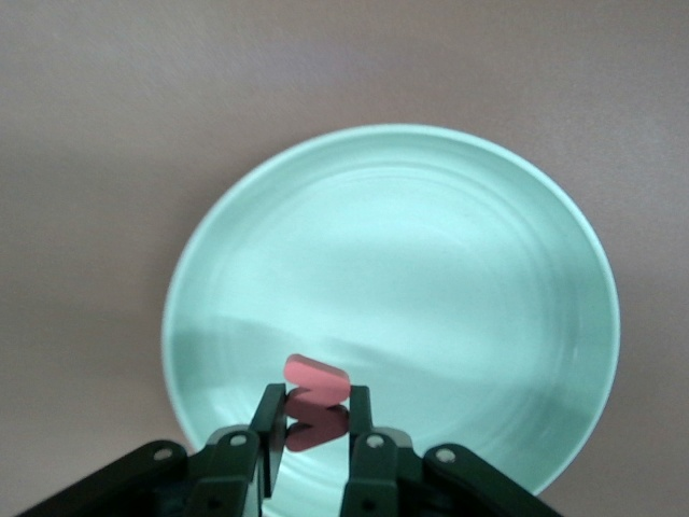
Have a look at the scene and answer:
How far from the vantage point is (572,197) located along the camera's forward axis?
19.2 cm

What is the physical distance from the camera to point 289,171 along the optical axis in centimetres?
16.8

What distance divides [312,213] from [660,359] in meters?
0.190

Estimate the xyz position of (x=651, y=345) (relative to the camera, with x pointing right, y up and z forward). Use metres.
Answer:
(0.154, -0.043, 0.208)

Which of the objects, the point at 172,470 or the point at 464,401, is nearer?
the point at 172,470

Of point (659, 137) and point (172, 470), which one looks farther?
point (659, 137)

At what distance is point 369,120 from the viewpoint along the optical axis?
0.183 meters

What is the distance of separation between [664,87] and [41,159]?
0.278 metres

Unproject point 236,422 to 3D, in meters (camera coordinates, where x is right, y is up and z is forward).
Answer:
(-0.054, -0.079, 0.202)

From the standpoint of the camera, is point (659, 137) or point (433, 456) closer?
point (433, 456)

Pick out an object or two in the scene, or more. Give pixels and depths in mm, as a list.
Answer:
- green plate (431, 206): 186 mm

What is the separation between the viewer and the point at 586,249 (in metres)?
0.172

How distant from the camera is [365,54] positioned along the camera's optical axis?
177 mm

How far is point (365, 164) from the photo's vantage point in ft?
0.578

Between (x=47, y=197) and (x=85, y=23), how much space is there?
0.254ft

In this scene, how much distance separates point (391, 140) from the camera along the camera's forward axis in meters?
0.166

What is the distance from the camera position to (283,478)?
0.209m

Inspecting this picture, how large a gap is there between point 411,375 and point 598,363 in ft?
0.274
